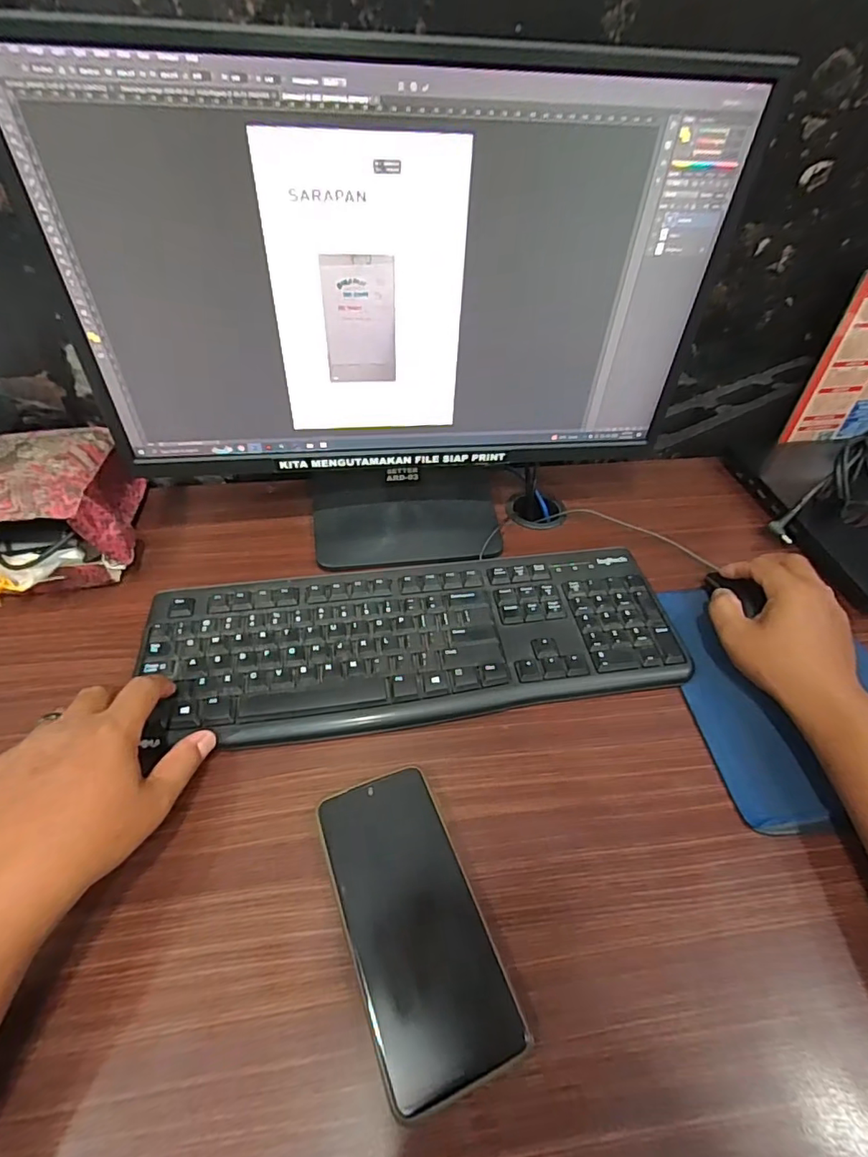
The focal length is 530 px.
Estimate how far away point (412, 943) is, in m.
0.307
